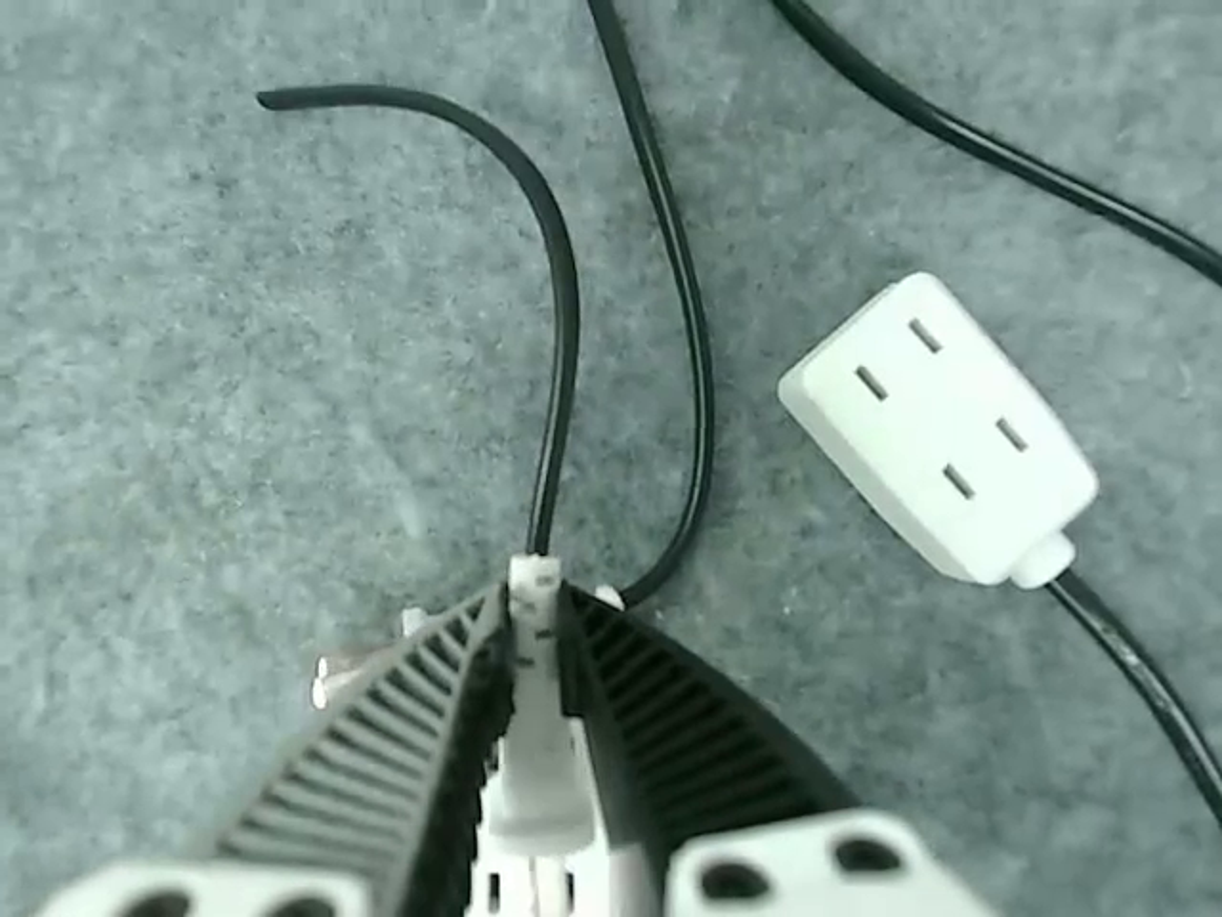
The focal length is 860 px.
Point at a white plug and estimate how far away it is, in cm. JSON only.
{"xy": [909, 396], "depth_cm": 14.2}
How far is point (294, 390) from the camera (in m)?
0.164
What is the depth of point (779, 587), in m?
0.161
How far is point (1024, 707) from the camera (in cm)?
16.0
